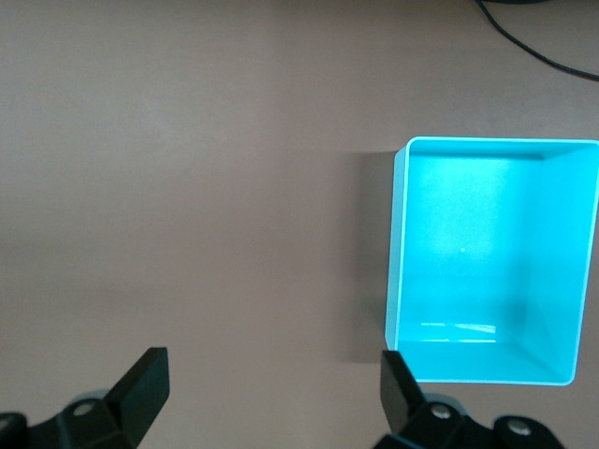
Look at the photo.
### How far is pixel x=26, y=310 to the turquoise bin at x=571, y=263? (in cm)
approx 81.9 centimeters

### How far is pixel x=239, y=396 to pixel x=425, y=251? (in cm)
approx 38.6 centimeters

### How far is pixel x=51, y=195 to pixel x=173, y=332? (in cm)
approx 28.9 centimeters

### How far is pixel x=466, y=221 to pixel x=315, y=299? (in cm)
approx 26.2 centimeters

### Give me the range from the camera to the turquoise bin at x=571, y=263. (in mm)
It's roughly 472 millimeters from the lens.

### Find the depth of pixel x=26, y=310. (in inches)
23.1 inches or so.

